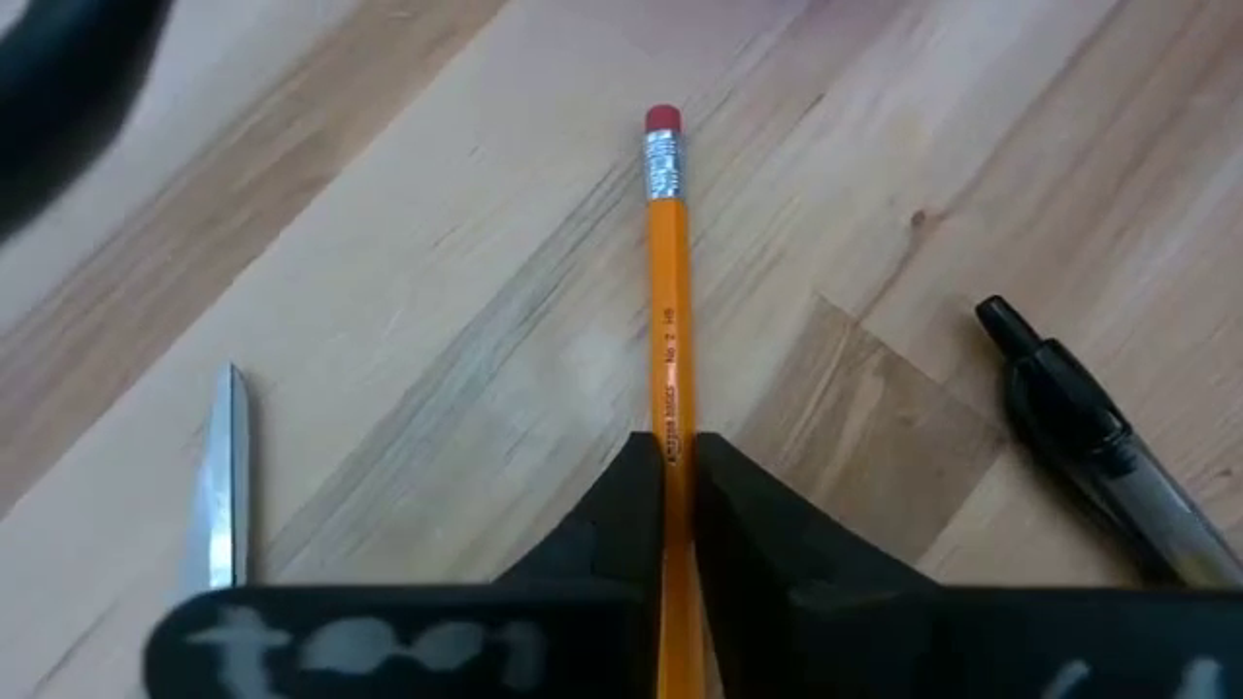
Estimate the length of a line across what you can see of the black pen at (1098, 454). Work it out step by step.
True size ≈ 1.3 cm
Opposite edges: (1063, 483), (1131, 428)
Apparent size = √((1131 - 1063)² + (483 - 428)²) = 87 px
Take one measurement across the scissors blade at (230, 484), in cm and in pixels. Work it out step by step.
True size ≈ 1.0 cm
Opposite edges: (196, 479), (250, 487)
Apparent size = √((250 - 196)² + (487 - 479)²) = 55 px
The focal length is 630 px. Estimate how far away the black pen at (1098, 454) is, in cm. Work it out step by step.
Distance from the camera = focal length × true size / apparent size = 630 × 1.3 / 87 = 9.4 cm
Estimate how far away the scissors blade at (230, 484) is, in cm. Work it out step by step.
Distance from the camera = focal length × true size / apparent size = 630 × 1.0 / 55 = 11.5 cm
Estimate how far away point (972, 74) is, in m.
0.117
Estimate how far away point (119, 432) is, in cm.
11.7
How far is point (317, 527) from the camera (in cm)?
11.1
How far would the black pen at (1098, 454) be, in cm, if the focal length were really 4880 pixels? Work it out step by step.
Distance from the camera = focal length × true size / apparent size = 4880 × 1.3 / 87 = 72.9 cm
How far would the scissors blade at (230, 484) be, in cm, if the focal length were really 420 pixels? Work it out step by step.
Distance from the camera = focal length × true size / apparent size = 420 × 1.0 / 55 = 7.6 cm
